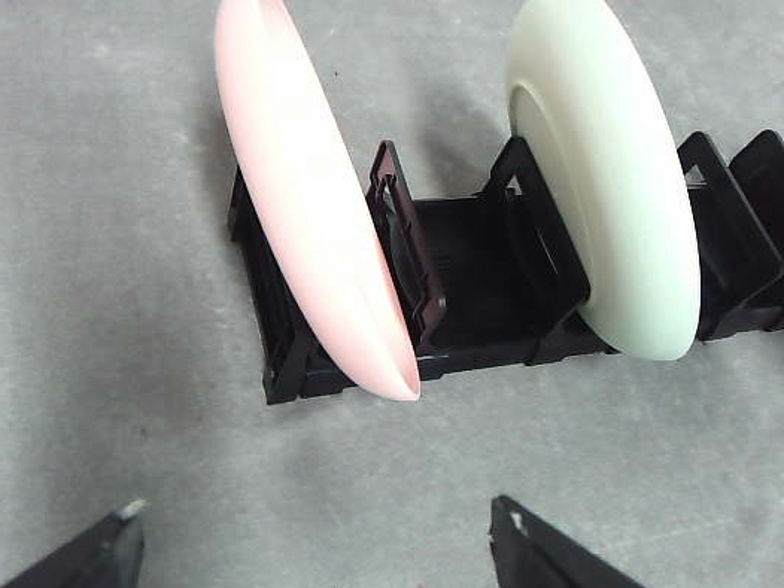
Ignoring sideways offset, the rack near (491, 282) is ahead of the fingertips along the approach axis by 31 centimetres.
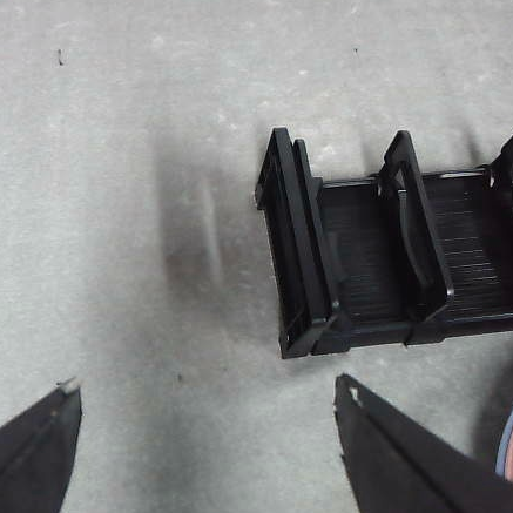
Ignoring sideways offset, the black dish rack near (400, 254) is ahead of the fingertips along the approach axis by 23 centimetres.
